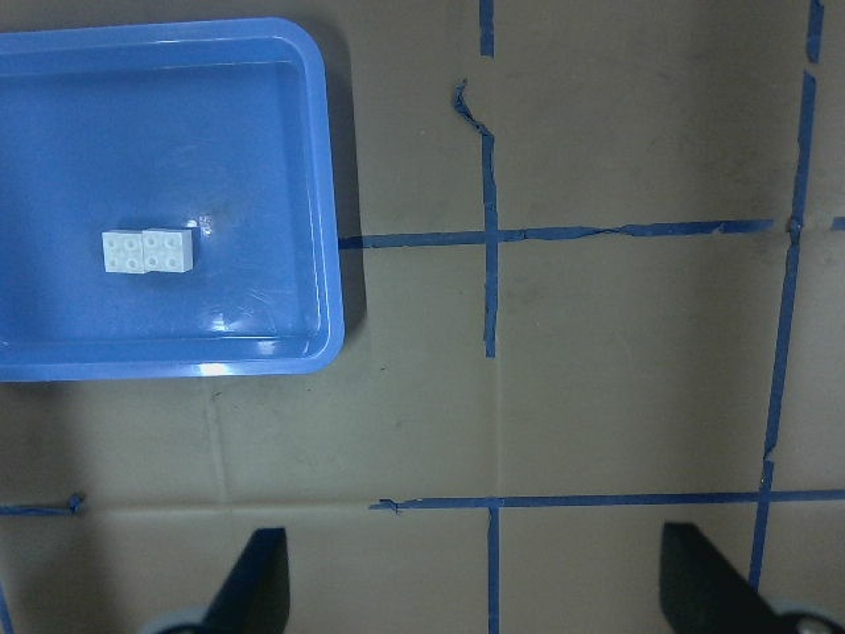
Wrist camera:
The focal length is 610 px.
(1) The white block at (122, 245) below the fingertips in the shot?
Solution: No.
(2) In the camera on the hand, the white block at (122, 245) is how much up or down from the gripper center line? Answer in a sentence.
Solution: For the arm to point straight at the white block at (122, 245), its up/down shift in the gripper's own frame is 7.8 centimeters up.
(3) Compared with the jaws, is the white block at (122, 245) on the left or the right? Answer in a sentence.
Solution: The white block at (122, 245) is positioned to the gripper's left.
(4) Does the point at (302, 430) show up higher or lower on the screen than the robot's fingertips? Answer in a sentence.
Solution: In the image, the point at (302, 430) appears higher than the robot's fingertips.
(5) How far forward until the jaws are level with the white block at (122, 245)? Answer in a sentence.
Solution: Along the tool axis, the white block at (122, 245) sits beyond the tool tip by 33.5 centimeters.
